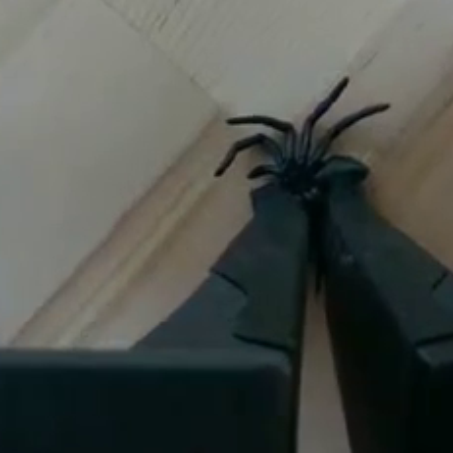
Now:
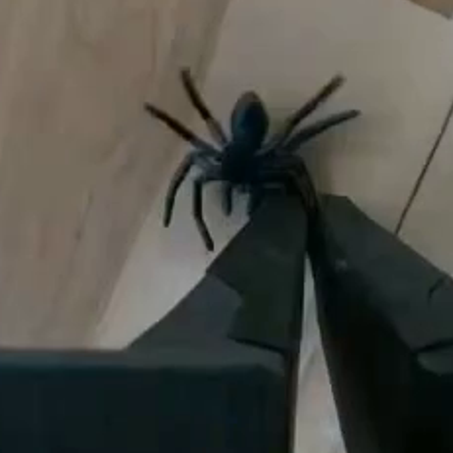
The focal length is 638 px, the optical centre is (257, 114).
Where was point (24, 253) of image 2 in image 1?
hidden
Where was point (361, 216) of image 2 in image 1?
on the gripper
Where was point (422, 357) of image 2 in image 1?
on the gripper
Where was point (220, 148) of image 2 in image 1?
moved
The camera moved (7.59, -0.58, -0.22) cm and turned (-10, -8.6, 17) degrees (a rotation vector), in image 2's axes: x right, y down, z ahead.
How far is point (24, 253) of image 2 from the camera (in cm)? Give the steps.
Same point in image 1: hidden, so can't triangulate
Depth by eye ≈ 10.3 cm
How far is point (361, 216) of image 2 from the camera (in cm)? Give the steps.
Same point in image 1: it moves with the camera, so can't triangulate
Depth by eye ≈ 9.2 cm
